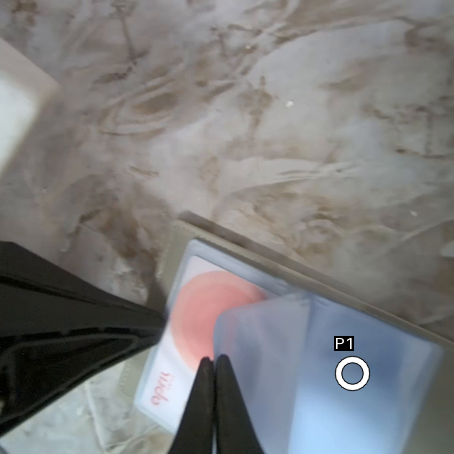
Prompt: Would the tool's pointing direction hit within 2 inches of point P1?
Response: Nope

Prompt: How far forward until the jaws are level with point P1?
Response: 0.6 inches or so.

